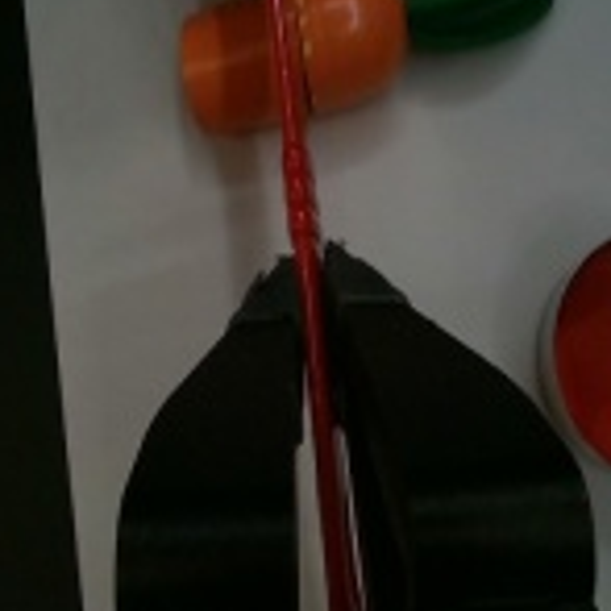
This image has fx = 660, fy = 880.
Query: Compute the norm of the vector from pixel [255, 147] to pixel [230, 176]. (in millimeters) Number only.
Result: 13
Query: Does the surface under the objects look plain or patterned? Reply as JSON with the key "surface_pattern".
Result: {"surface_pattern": "plain"}
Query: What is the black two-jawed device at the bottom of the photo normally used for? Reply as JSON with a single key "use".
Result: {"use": "gripping and holding objects"}
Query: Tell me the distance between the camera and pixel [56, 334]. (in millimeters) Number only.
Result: 258
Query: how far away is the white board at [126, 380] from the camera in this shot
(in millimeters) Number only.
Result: 248
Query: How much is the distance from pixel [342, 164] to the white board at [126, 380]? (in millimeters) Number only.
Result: 102
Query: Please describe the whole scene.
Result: A black gripper reaches in from the bottom of the photo, with a thin red rod-like object running between its jaws. Beyond it, a shiny orange object with a green part beside it rests on a pale surface, and part of a round red object with a pale rim shows at the right. The picture is dim and a little blurry, with a dark strip along the left edge.
